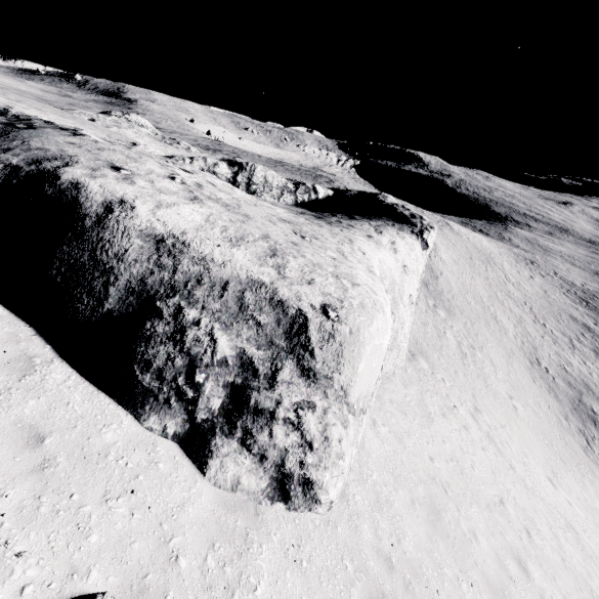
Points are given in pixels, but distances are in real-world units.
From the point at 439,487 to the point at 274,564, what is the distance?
669 centimetres

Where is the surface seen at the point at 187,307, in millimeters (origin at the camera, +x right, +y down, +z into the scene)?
(-2118, 148, 6161)

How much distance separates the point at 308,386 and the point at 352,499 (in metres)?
2.68

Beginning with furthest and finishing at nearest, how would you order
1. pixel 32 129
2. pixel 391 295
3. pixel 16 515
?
pixel 391 295, pixel 32 129, pixel 16 515

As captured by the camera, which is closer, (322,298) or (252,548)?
(252,548)

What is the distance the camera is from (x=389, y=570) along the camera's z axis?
598 cm

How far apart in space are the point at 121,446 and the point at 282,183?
19.3 m

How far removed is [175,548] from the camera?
4.23 meters

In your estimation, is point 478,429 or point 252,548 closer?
point 252,548

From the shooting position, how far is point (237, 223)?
808 cm

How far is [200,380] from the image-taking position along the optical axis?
18.8ft

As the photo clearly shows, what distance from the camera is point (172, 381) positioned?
5628 millimetres

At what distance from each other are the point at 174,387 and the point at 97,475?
1611 mm

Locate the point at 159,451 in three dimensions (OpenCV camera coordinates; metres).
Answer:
(-2.24, 2.40, 5.19)

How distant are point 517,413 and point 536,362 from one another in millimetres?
12635

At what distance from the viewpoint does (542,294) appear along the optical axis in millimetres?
52089

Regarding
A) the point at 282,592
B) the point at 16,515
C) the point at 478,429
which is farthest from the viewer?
the point at 478,429

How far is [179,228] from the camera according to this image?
6721 mm

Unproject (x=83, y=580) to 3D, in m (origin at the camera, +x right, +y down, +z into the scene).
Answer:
(-2.31, 3.00, 3.48)

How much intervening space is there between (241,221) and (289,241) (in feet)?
4.72

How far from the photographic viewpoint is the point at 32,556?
340 centimetres

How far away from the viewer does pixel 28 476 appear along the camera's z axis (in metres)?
3.94
